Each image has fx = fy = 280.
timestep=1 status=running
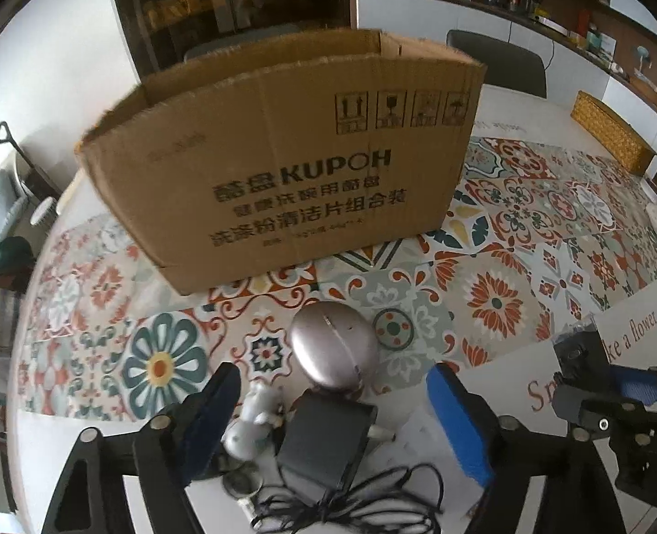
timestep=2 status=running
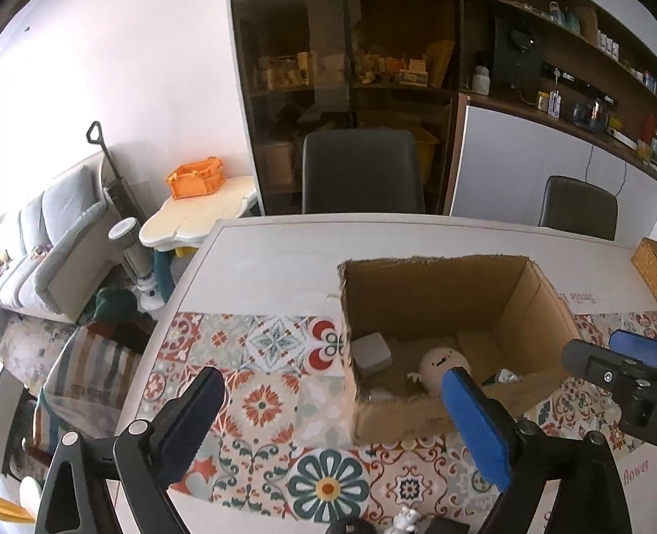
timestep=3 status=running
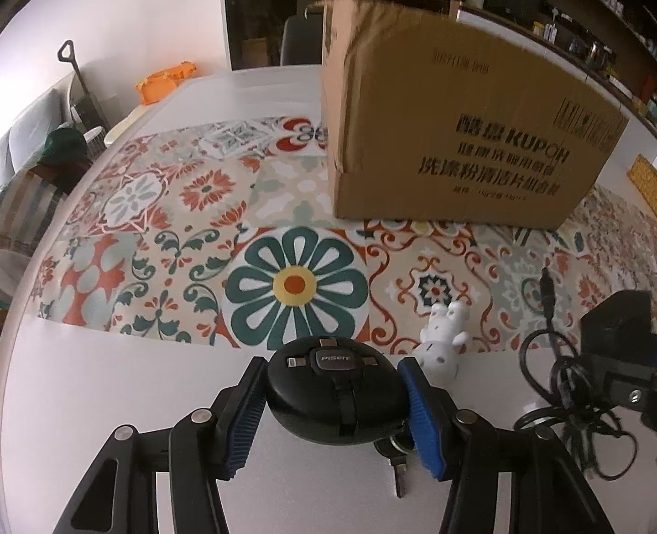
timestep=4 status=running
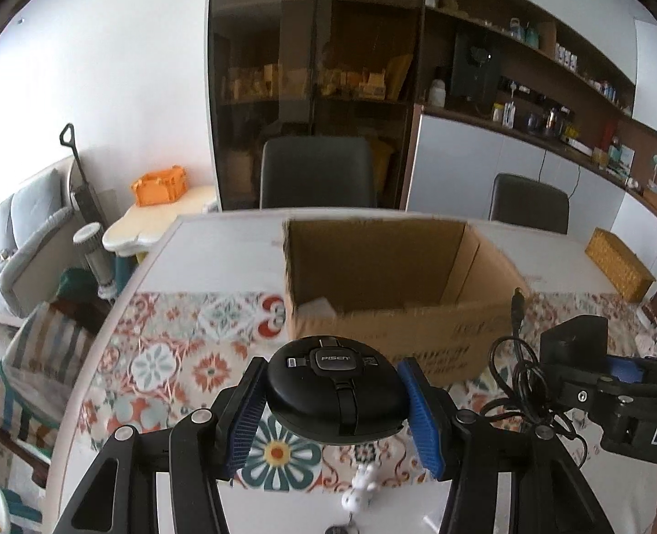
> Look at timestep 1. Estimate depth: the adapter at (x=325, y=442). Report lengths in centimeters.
12.6 centimeters.
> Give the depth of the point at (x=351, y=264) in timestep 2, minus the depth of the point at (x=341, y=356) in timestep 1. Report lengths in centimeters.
12.3 centimeters.
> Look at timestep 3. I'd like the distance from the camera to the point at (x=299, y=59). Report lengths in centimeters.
68.3 centimeters.
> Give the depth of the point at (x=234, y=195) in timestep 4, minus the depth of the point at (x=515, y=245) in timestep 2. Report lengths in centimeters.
73.5 centimeters.
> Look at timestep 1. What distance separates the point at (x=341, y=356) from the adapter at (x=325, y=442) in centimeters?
5.1 centimeters.
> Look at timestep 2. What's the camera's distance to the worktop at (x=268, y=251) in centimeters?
55.7 centimeters.
